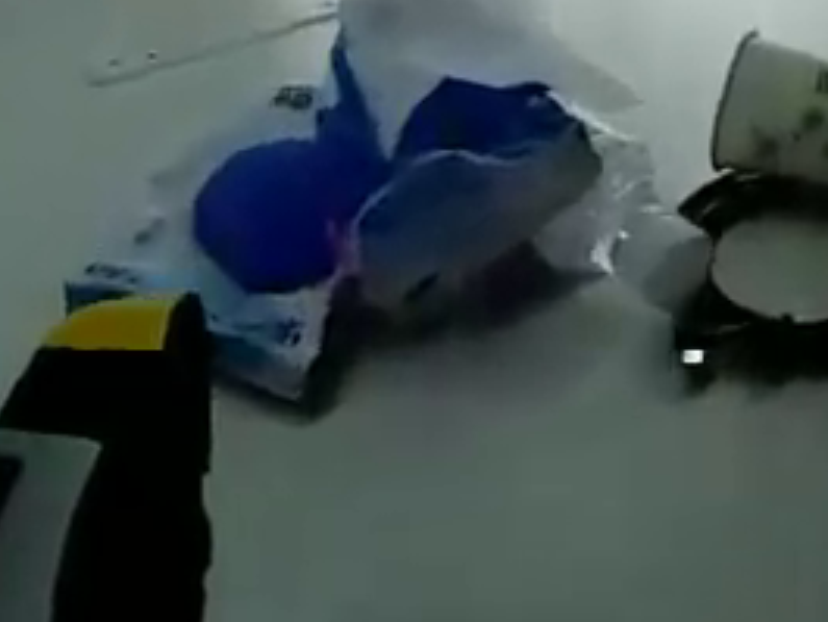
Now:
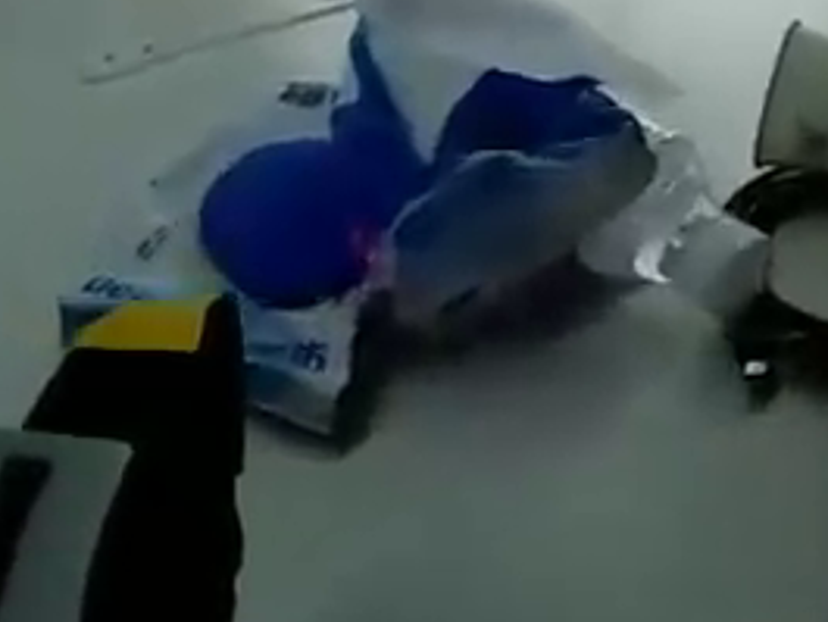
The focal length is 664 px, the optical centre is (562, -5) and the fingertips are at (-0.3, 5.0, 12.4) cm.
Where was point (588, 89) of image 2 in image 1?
[538, 94]
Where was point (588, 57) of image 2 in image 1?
[545, 66]
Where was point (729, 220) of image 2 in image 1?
[673, 217]
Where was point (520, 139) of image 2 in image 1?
[472, 140]
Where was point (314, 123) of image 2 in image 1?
[300, 124]
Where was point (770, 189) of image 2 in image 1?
[732, 189]
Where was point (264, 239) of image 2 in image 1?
[251, 229]
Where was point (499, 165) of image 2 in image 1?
[451, 164]
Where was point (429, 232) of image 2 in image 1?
[388, 224]
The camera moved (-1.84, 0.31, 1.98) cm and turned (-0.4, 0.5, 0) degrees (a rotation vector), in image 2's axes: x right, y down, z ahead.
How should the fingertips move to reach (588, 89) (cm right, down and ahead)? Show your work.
Match in image 1: (538, 94)
Lens distortion: small
Corrected for the turn = (538, 94) rotated by (0.4, -0.5, 0) degrees = (532, 89)
Shift in x = 532 − 588 = -56 px
Pixels from centre = 532 − 562 = -30 px
Depth = (focal length × move right − pixels from centre × move ahead) ÷ shift = (664 × (-1.84) − (-30) × 1.98) ÷ (-56) = (-1221.76 − (-59.4)) ÷ (-56) = -1162.36 ÷ (-56) = 20.8 cm
Right of the camera = (x − centre x) × depth ÷ focal length = (588 − 562) × 20.8 ÷ 664 = 0.8 cm
Down from the camera = (y − centre y) × depth ÷ focal length = (89 − (-5)) × 20.8 ÷ 664 = 2.9 cm
Offset = (right, down, depth) − fingertips = (0.8, 2.9, 20.8) − (-0.3, 5.0, 12.4) = (1.1, -2.1, 8.4) cm
If I closed now, would that point be between the fingertips? no
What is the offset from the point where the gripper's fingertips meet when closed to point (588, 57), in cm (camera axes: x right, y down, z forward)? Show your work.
Match in image 1: (545, 66)
Lens distortion: small
Corrected for the turn = (545, 66) rotated by (0.4, -0.5, 0) degrees = (539, 61)
Shift in x = 539 − 588 = -49 px
Pixels from centre = 539 − 562 = -23 px
Depth = (focal length × move right − pixels from centre × move ahead) ÷ shift = (664 × (-1.84) − (-23) × 1.98) ÷ (-49) = (-1221.76 − (-45.54)) ÷ (-49) = -1176.22 ÷ (-49) = 24.0 cm
Right of the camera = (x − centre x) × depth ÷ focal length = (588 − 562) × 24.0 ÷ 664 = 0.9 cm
Down from the camera = (y − centre y) × depth ÷ focal length = (57 − (-5)) × 24.0 ÷ 664 = 2.2 cm
Offset = (right, down, depth) − fingertips = (0.9, 2.2, 24.0) − (-0.3, 5.0, 12.4) = (1.2, -2.8, 11.6) cm
If I closed now, would that point be between the fingertips? no
